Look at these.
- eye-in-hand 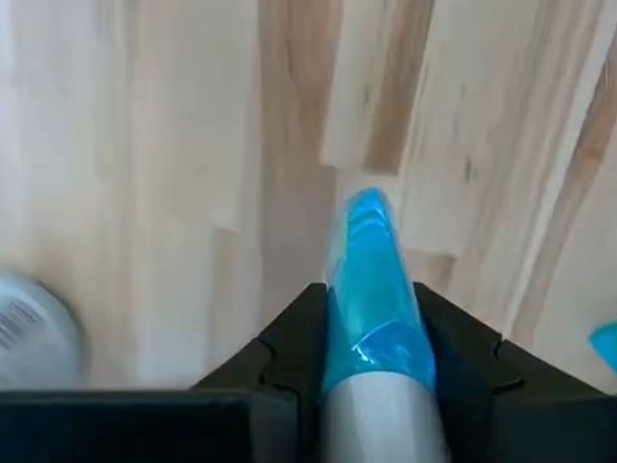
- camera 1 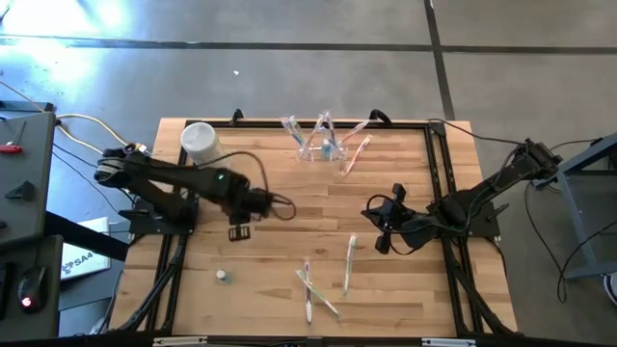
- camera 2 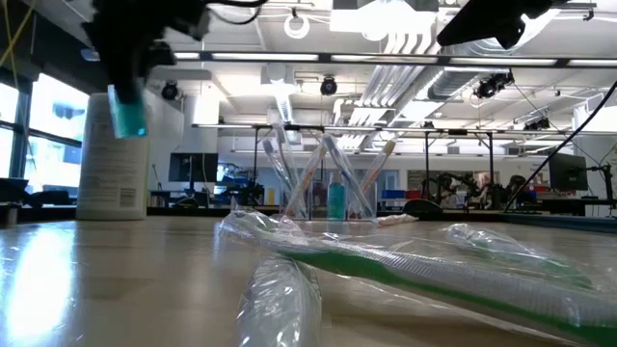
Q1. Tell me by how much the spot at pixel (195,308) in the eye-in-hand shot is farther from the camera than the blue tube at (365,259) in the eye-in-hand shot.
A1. Estimated 0.178 metres.

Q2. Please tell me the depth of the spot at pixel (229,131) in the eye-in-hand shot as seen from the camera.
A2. Roughly 0.236 metres.

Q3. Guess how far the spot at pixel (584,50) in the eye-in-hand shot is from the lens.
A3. Approximately 0.200 metres.

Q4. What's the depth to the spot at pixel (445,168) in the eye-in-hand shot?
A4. I'd estimate 0.227 metres.

